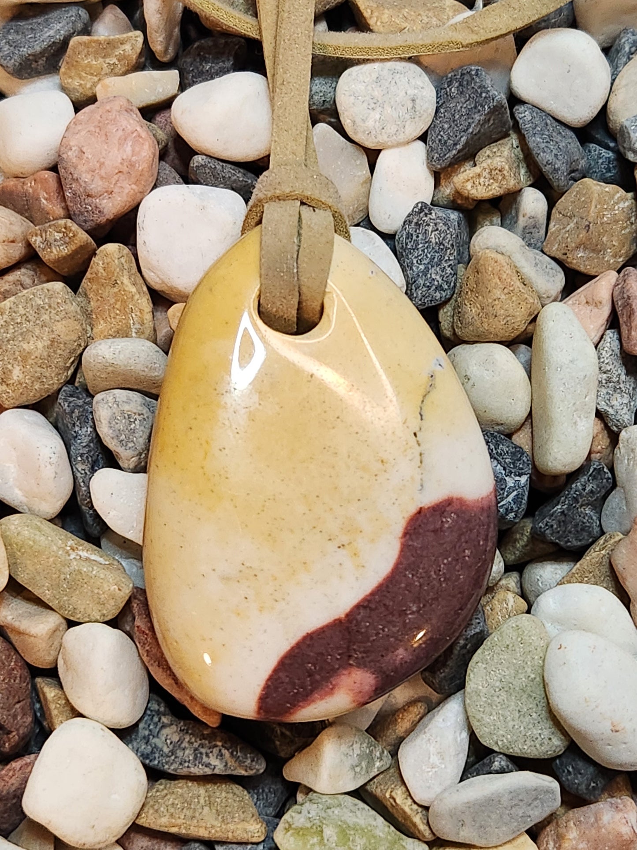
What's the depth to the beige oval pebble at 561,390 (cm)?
12.6 centimetres
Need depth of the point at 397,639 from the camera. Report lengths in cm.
11.7 centimetres
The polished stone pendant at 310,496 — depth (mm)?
115 millimetres
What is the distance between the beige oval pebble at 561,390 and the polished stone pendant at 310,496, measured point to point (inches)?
1.1 inches
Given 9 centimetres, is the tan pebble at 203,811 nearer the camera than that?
Nope
